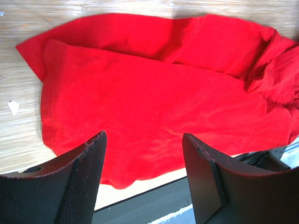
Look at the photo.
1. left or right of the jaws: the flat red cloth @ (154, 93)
right
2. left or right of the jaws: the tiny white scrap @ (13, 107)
left
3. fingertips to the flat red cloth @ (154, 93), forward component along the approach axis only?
~4 in
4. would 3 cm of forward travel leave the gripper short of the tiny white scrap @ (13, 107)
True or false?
true
